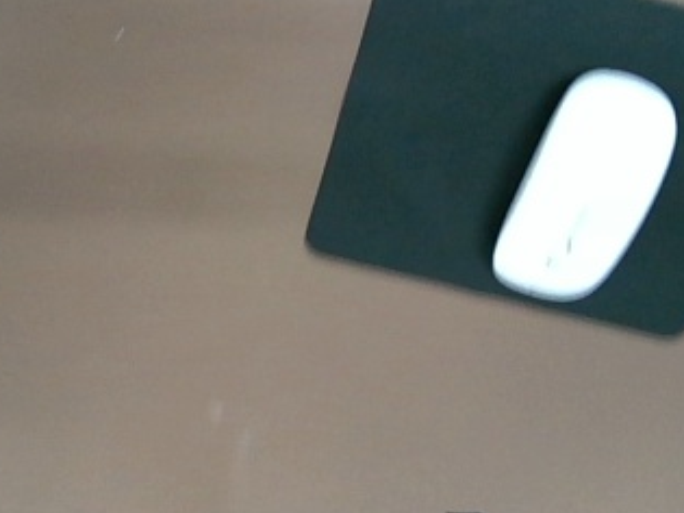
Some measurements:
**Question:** What would the white mouse measure tip to tip? In centimeters, please.
**Answer:** Approximately 11.5 centimeters.

**Question:** What's the grasp width for the white mouse? In centimeters, please.
**Answer:** Approximately 6.0 centimeters.

**Question:** Looking at this photo, what's the depth of the white mouse? In centimeters, please.
**Answer:** Approximately 38.6 centimeters.

